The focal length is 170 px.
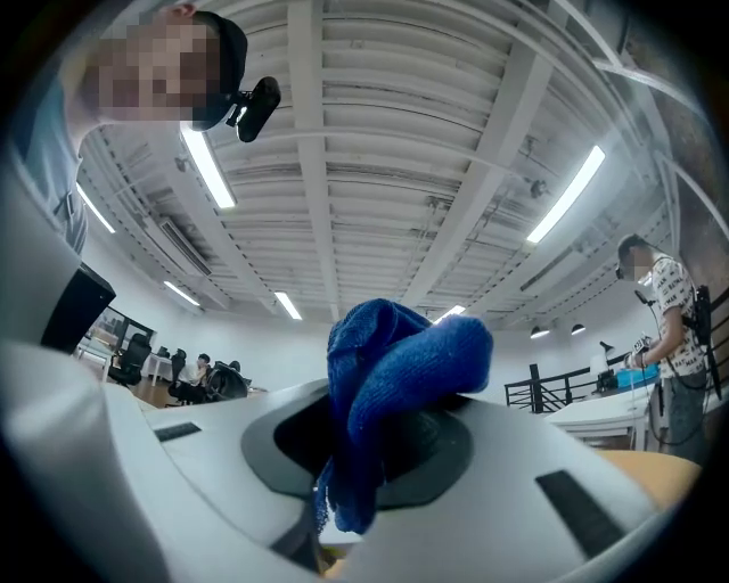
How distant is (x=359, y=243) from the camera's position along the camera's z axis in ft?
7.77

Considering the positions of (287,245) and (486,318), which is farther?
(486,318)

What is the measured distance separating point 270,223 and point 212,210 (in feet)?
3.05

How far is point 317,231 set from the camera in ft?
6.54

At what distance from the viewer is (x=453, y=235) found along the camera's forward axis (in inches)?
69.75

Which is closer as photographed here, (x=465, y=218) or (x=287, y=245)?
(x=465, y=218)

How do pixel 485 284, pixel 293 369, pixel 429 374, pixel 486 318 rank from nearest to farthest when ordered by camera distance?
pixel 429 374 → pixel 485 284 → pixel 293 369 → pixel 486 318

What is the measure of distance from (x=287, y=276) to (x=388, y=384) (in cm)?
347.9

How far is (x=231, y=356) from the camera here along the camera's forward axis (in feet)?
11.05

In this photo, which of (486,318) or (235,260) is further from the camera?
(486,318)

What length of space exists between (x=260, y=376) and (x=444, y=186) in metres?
4.68

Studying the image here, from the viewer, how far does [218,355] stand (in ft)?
10.92

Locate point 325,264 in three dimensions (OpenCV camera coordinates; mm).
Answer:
(-575, -372, 2541)

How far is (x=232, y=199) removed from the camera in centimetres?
120.5

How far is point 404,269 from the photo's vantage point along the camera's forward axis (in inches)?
110.08

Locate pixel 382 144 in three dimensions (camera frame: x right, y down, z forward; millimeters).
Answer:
(168, -1308, 1274)

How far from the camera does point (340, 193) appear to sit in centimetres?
172.4

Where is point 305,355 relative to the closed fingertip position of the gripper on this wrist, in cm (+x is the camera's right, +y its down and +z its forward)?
(-127.8, 143.3, 350.0)

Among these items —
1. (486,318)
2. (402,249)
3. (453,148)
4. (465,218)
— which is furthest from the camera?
(486,318)

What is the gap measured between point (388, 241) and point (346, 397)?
238.2 cm

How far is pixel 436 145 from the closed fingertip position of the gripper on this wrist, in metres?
1.55

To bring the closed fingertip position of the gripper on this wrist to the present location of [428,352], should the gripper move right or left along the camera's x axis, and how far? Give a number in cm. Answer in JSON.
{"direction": "right", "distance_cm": 3.5}

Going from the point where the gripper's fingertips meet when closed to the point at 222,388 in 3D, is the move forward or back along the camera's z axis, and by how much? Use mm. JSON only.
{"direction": "forward", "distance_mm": 534}

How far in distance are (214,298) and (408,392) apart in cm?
516.8

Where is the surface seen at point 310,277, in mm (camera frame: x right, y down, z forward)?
(-1010, -232, 3197)

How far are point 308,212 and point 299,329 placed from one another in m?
2.84

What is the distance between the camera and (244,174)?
4.913 ft
